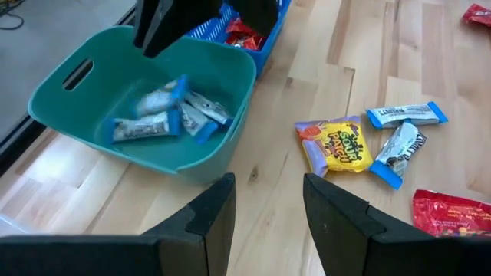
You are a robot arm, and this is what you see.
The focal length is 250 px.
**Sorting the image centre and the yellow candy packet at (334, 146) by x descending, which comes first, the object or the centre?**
the object

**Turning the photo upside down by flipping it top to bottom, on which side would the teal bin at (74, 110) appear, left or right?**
left

